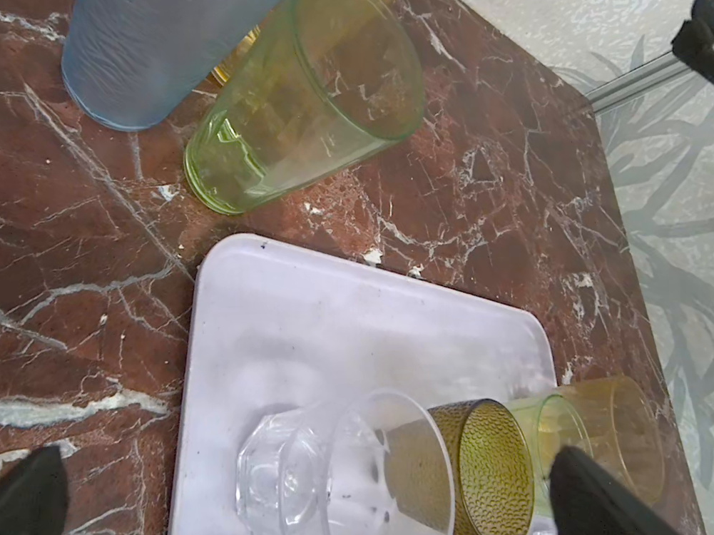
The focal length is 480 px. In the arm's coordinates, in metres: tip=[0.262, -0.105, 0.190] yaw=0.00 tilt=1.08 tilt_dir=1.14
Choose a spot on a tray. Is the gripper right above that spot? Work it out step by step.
Tray: pixel (308, 325)
Going straight down, the gripper lands at: (72, 466)
Offset right in the picture ≈ 0.133 m
Offset up in the picture ≈ 0.078 m
Picture right, in the arm's axes = (cos(yaw), sin(yaw)) = (cos(0.00), sin(0.00)) = (1.000, 0.000)
Picture up, in the arm's axes = (-sin(yaw), cos(yaw)) = (0.000, 1.000)
Move = offset right · picture right + offset up · picture up = 0.133 · (1.000, 0.000) + 0.078 · (0.000, 1.000) = (0.133, 0.078) m
Goal = tip + move = (0.262, -0.105) + (0.133, 0.078) = (0.395, -0.027) m
Distance to move = √(0.133² + 0.078²) = 0.154 m
Lined up (within 0.02 m)? 0.154 ≥ 0.02, so no
